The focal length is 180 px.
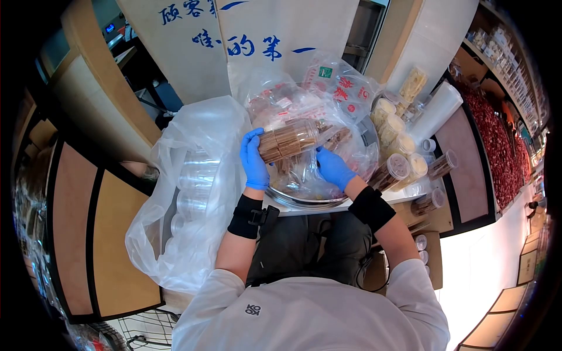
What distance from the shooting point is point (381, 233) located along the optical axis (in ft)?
1.178

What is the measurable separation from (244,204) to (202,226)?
0.109 metres

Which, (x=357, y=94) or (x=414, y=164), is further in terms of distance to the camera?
(x=357, y=94)

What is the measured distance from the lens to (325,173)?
47.4cm

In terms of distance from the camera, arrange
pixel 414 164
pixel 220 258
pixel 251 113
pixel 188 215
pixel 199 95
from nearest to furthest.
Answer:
1. pixel 220 258
2. pixel 414 164
3. pixel 188 215
4. pixel 251 113
5. pixel 199 95

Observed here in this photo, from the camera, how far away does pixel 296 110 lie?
2.012 feet

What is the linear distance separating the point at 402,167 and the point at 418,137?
36.8 centimetres

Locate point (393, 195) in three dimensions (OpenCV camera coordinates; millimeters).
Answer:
(373, 72, 532)

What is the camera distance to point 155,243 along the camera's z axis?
1.202ft

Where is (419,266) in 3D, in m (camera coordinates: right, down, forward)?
(0.270, 0.184, 0.246)

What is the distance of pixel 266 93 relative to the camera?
0.574 m

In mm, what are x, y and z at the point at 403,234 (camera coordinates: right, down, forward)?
(264, 133, 318)

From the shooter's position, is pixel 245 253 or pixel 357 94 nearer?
pixel 245 253

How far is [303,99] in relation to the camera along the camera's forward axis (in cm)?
61.2

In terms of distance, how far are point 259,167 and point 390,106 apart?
49.0cm

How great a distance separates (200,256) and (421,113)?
0.854 m

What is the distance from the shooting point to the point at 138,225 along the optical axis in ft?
0.698

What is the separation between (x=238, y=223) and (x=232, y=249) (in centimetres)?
6.3

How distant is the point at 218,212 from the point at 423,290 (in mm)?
476

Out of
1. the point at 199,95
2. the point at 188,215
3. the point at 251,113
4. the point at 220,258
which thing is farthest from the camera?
the point at 199,95

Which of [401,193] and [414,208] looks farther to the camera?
[414,208]

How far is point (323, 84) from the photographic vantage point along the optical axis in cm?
58.4

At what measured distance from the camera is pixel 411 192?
1.721 ft
